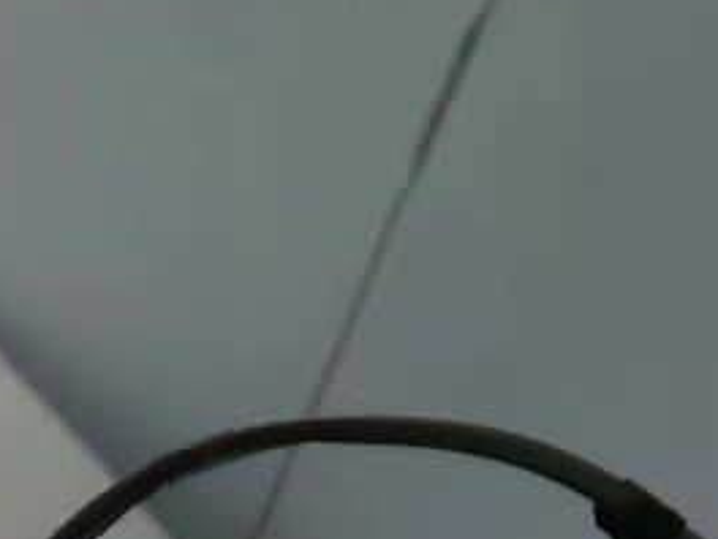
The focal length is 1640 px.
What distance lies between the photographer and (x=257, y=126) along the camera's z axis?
1.880 ft

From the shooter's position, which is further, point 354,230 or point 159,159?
point 159,159

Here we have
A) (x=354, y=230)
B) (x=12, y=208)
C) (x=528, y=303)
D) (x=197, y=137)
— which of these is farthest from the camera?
(x=12, y=208)

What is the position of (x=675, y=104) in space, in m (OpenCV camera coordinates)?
(0.088, -0.045, 0.450)

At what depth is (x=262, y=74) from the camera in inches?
22.58

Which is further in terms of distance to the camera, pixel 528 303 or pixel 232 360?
pixel 232 360

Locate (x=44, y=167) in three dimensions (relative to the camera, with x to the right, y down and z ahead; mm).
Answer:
(-123, -40, 651)

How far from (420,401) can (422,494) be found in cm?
2.8

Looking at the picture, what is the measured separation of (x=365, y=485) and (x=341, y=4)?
0.160 metres

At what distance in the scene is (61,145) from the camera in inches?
25.43

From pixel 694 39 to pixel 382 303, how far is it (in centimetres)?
13.6

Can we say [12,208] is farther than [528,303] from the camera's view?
Yes

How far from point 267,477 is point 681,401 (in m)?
0.166

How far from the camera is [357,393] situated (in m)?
0.527

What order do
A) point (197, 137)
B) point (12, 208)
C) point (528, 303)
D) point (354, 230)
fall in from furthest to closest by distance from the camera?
point (12, 208) → point (197, 137) → point (354, 230) → point (528, 303)

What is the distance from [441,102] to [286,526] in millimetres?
147

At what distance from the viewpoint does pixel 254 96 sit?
22.62 inches

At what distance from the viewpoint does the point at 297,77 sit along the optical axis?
562 millimetres

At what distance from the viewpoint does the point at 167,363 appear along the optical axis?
1.943ft

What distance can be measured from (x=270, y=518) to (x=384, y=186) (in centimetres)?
11.6

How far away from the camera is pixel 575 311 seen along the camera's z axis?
0.468 meters

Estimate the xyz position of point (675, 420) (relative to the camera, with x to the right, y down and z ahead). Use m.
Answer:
(0.084, 0.040, 0.437)

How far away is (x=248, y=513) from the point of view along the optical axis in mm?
556
